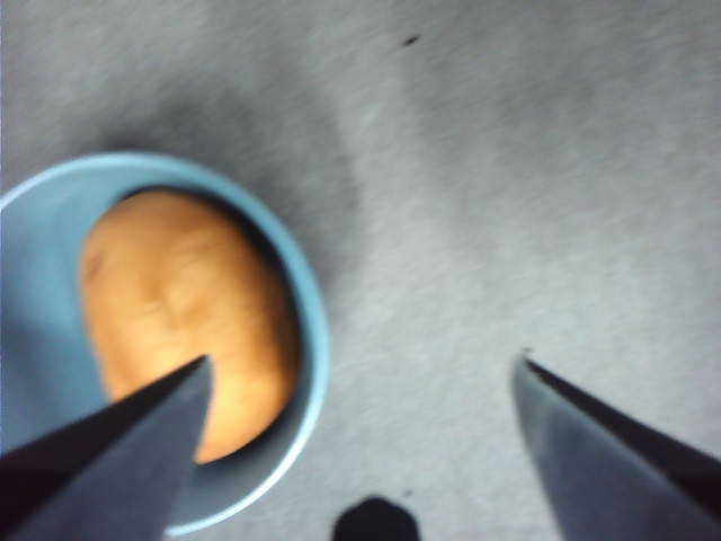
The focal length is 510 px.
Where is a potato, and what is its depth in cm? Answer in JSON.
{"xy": [186, 316], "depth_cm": 15.5}
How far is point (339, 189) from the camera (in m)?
0.209
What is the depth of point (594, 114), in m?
0.203
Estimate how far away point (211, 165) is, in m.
0.208
